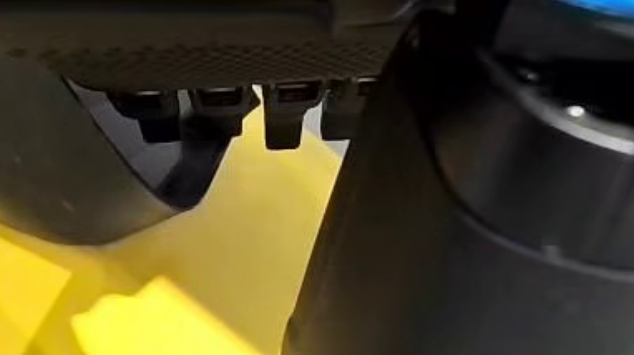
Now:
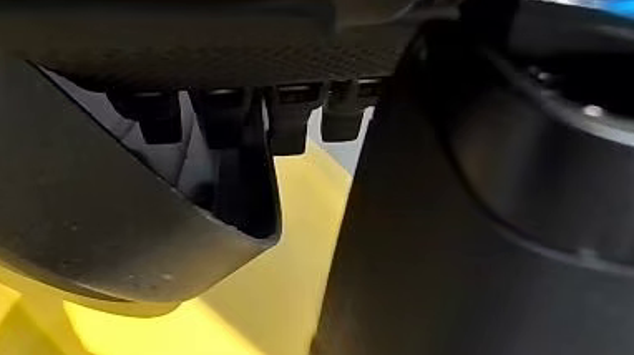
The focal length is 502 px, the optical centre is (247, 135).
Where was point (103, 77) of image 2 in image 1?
on the gripper
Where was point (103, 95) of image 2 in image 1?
on the gripper
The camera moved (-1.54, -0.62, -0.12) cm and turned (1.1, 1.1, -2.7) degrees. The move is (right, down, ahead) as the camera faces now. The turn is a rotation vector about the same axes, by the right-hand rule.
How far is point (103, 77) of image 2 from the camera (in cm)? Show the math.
Same point in image 1: it moves with the camera, so can't triangulate
Estimated depth ≈ 8.7 cm
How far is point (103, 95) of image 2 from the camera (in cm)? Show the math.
Same point in image 1: it moves with the camera, so can't triangulate
Estimated depth ≈ 10.3 cm
